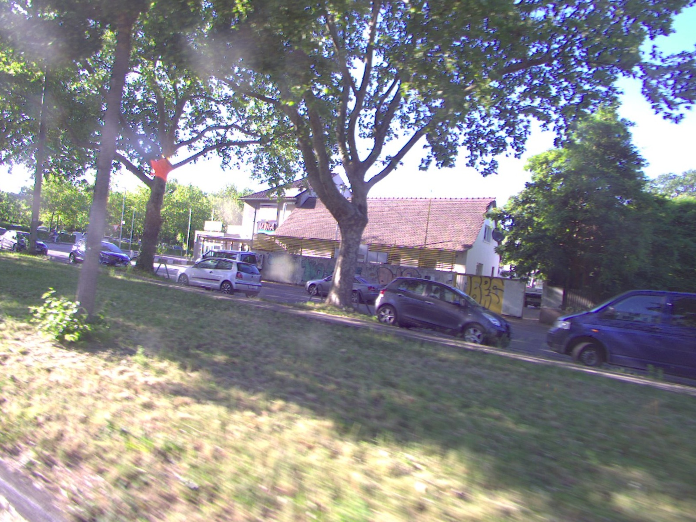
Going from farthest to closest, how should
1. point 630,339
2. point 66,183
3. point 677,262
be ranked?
point 66,183
point 677,262
point 630,339

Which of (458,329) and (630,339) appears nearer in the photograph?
(630,339)

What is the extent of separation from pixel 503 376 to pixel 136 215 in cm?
8162

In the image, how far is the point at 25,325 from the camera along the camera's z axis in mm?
6029

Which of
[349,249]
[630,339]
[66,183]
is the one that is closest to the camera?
[630,339]

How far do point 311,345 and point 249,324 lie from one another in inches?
77.1

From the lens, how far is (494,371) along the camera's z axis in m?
6.55

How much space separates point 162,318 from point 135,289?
4.47 metres

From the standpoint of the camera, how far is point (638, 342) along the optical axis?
919 centimetres

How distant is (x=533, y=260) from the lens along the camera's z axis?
64.6 ft

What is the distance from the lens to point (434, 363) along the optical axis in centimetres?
673

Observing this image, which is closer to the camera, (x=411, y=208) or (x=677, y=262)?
(x=677, y=262)

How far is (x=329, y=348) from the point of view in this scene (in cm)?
709

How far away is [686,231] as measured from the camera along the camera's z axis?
2107 centimetres

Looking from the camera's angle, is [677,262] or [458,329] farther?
[677,262]

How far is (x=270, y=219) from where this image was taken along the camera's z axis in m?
37.6

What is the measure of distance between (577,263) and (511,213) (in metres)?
4.05

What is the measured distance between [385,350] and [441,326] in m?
4.31

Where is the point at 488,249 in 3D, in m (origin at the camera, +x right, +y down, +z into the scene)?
(9.21, -0.70, 28.56)

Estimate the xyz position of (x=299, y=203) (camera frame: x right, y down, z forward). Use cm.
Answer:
(-408, -461, 3601)

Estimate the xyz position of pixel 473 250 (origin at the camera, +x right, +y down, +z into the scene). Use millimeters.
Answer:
(7561, -595, 26217)

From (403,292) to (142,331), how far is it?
7304mm

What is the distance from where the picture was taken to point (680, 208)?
867 inches
